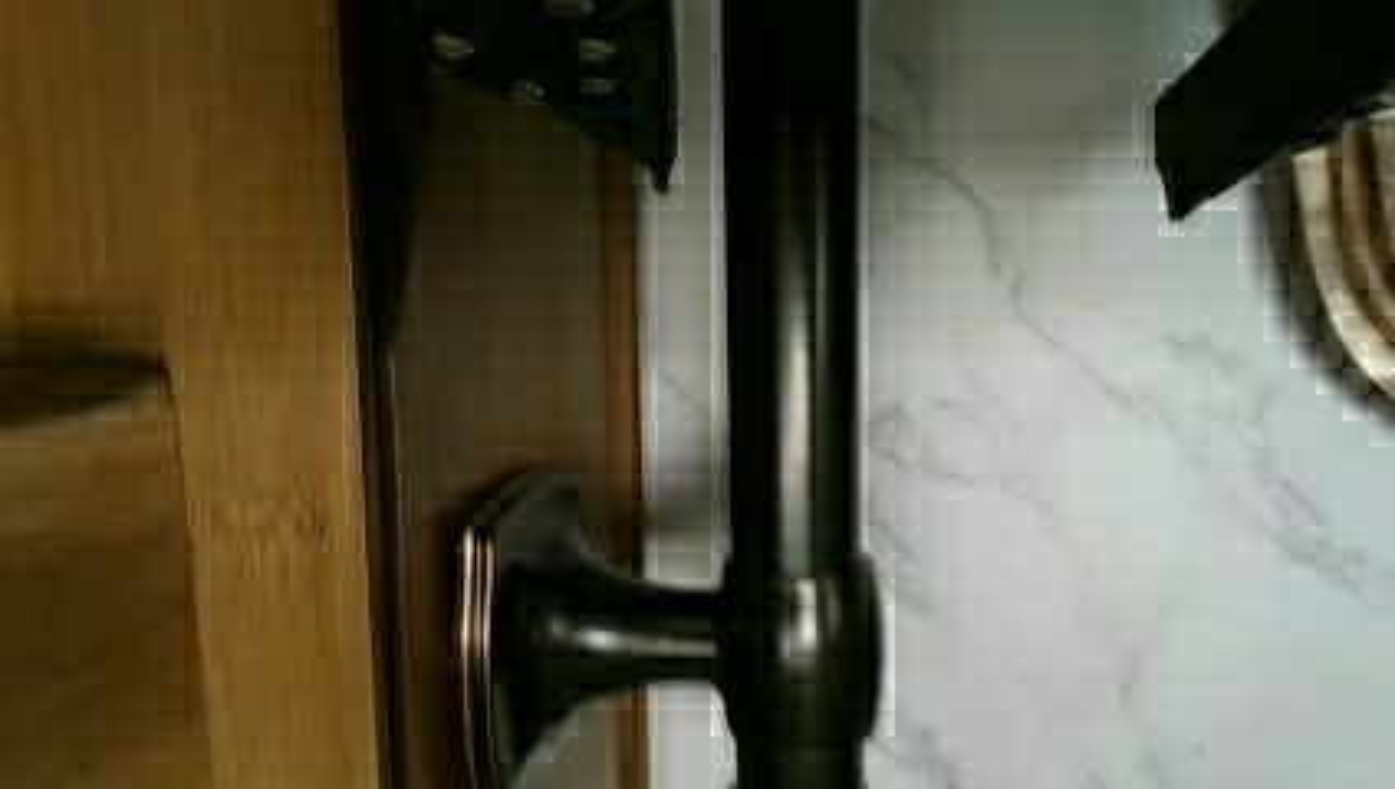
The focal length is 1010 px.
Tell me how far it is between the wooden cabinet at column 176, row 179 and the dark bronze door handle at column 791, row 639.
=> 10.7 cm
